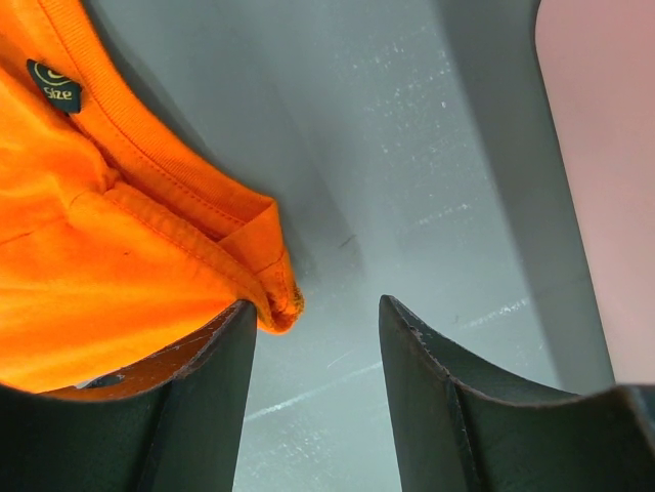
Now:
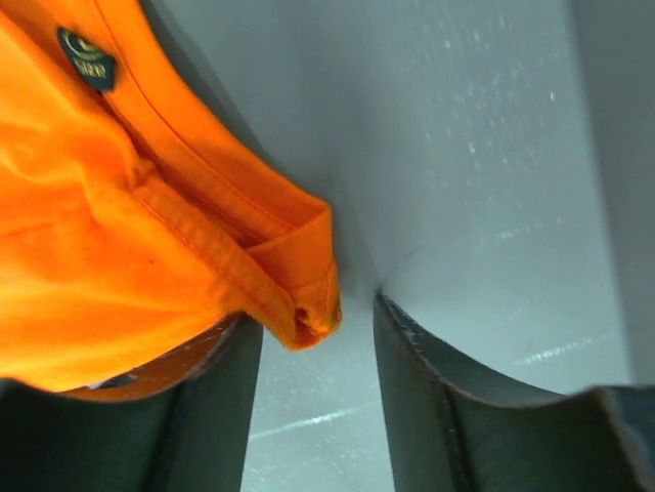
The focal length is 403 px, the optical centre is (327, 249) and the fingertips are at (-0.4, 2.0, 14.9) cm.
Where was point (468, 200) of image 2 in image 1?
[388, 193]
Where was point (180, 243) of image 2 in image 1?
[151, 232]
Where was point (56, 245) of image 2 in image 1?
[36, 250]
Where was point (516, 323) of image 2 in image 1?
[443, 298]
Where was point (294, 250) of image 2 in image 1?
[249, 240]
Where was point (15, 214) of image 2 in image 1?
out of view
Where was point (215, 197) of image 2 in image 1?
[175, 201]
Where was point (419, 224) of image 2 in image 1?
[348, 217]
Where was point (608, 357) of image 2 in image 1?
[523, 322]
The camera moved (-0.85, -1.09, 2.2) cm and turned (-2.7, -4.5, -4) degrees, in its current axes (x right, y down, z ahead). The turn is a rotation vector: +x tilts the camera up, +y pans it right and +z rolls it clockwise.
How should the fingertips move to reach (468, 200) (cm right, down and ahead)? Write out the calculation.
Same point in image 1: (388, 193)
Lens distortion: small
Corrected for the turn = (388, 193) rotated by (2.7, 4.5, 4) degrees = (426, 178)
Shift in x = 426 - 468 = -42 px
Pixels from centre = 426 - 327 = 99 px
Depth = (focal length * move right - pixels from centre * move ahead) / shift = (403 * (-0.85) - 99 * 2.2) / (-42) = (-342.55 - 217.8) / (-42) = -560.35 / (-42) = 13.3 cm
Right of the camera = (x - centre x) * depth / focal length = (468 - 327) * 13.3 / 403 = 4.7 cm
Down from the camera = (y - centre y) * depth / focal length = (200 - 249) * 13.3 / 403 = -1.6 cm
Offset = (right, down, depth) - fingertips = (4.7, -1.6, 13.3) - (-0.4, 2.0, 14.9) = (5.1, -3.6, -1.6) cm
Would the fingertips close on that exact spot? no
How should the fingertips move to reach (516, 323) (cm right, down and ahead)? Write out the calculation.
Same point in image 1: (443, 298)
Lens distortion: small
Corrected for the turn = (443, 298) rotated by (2.7, 4.5, 4) degrees = (474, 289)
Shift in x = 474 - 516 = -42 px
Pixels from centre = 474 - 327 = 147 px
Depth = (focal length * move right - pixels from centre * move ahead) / shift = (403 * (-0.85) - 147 * 2.2) / (-42) = (-342.55 - 323.4) / (-42) = -665.95 / (-42) = 15.9 cm
Right of the camera = (x - centre x) * depth / focal length = (516 - 327) * 15.9 / 403 = 7.5 cm
Down from the camera = (y - centre y) * depth / focal length = (323 - 249) * 15.9 / 403 = 2.9 cm
Offset = (right, down, depth) - fingertips = (7.5, 2.9, 15.9) - (-0.4, 2.0, 14.9) = (7.9, 0.9, 1.0) cm
Would the fingertips close on that exact spot? no
